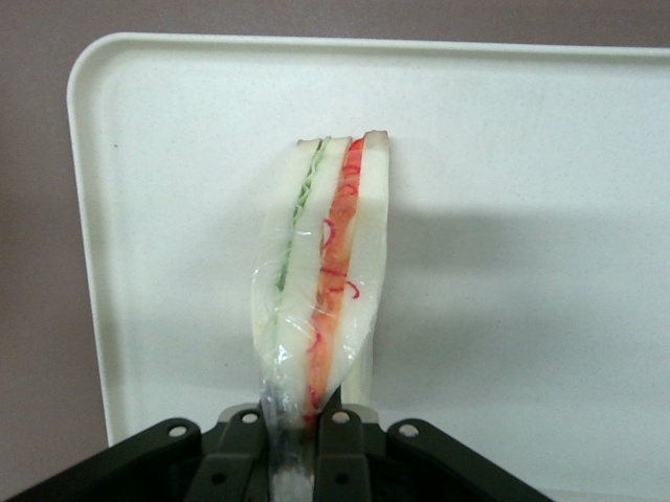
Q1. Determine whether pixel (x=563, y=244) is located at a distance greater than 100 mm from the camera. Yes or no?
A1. Yes

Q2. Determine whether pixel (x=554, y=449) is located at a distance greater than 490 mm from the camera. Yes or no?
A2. No

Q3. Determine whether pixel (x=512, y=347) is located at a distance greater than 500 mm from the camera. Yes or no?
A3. No

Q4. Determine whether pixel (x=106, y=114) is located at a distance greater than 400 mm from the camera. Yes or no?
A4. No

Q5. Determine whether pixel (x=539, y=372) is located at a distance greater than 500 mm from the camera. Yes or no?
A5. No

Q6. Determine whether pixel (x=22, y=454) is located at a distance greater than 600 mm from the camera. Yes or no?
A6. No

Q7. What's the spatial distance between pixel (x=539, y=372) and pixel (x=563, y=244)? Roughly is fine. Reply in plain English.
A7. About 77 mm.

